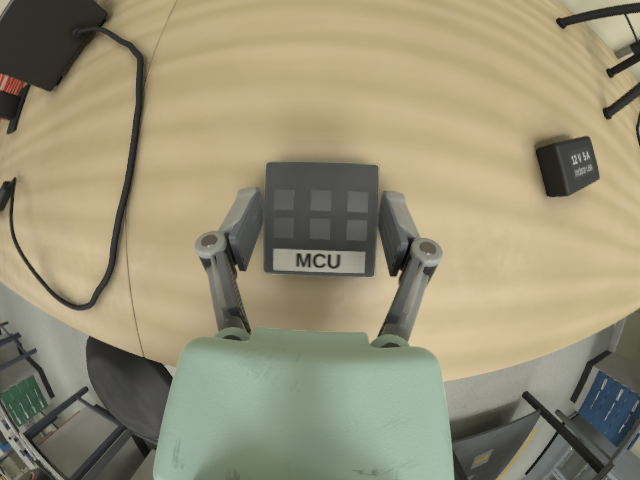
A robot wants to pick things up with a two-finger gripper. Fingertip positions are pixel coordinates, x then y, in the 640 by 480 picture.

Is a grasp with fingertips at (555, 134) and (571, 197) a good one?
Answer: Yes

